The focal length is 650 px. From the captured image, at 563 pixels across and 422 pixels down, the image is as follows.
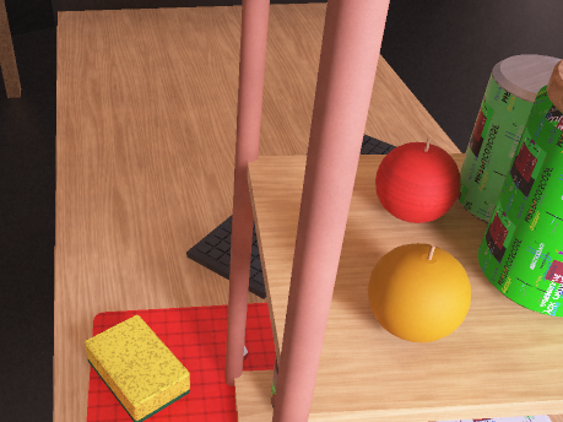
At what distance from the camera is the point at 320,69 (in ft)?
0.733

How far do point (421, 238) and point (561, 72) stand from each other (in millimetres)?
155

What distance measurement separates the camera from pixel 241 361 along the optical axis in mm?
708

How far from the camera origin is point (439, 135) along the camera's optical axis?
1.205 metres

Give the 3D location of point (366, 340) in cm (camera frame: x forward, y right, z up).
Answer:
(40.1, 5.2, -8.0)

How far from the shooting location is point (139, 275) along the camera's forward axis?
857 millimetres

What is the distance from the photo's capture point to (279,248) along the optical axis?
46.0 centimetres

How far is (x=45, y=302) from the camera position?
163.0 centimetres

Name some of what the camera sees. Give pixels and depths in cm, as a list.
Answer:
- sponge (137, 368): 69.6 cm

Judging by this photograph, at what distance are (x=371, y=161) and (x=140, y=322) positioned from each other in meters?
0.352

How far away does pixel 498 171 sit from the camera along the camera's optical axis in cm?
47.2

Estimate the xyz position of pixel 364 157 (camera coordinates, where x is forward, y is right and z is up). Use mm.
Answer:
(561, 71, 45)

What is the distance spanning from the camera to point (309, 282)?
277 millimetres
